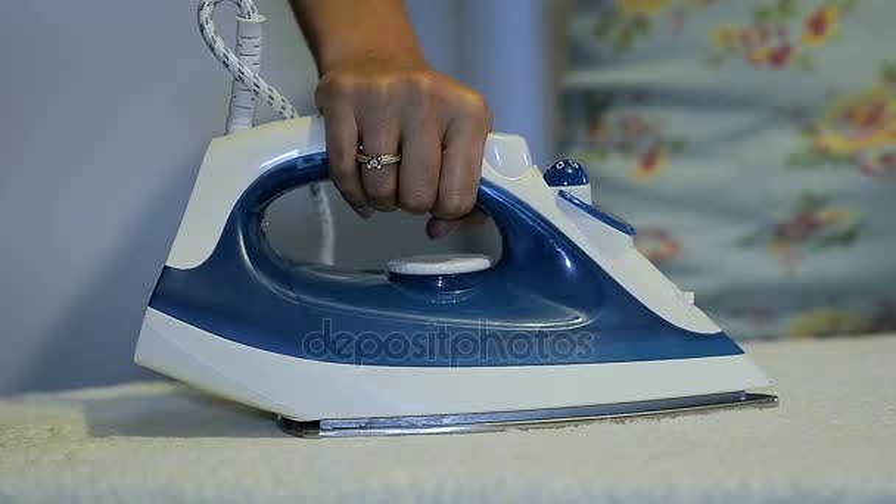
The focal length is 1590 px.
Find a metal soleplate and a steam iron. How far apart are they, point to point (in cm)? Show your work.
Metal soleplate: pixel (520, 419), depth: about 68.1 cm
Steam iron: pixel (432, 308), depth: about 70.4 cm
Difference across the image: about 6.0 cm
Depth difference = 70.4 - 68.1 = 2.3 cm
Total distance = sqrt(difference across the image^2 + depth difference^2) = sqrt(6.0^2 + 2.3^2) = 6.4 cm
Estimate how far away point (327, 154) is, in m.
0.695
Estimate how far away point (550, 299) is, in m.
0.714
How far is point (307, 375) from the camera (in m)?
0.679
